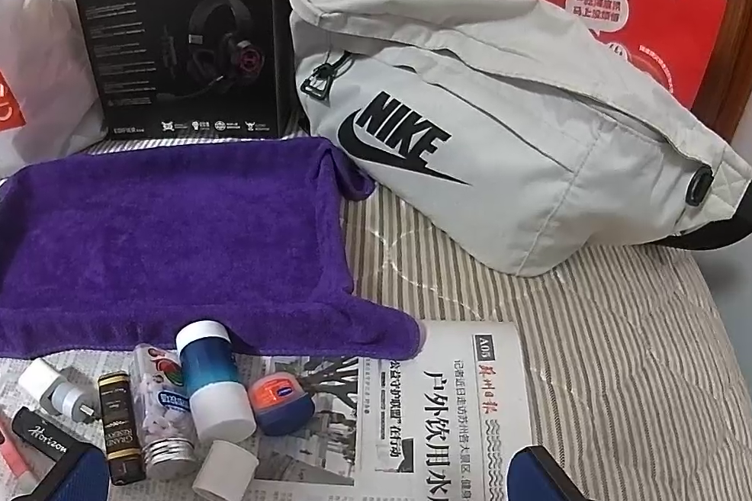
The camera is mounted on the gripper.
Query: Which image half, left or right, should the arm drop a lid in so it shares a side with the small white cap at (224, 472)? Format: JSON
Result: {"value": "left"}
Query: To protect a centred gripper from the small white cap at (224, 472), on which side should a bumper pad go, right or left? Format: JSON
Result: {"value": "left"}
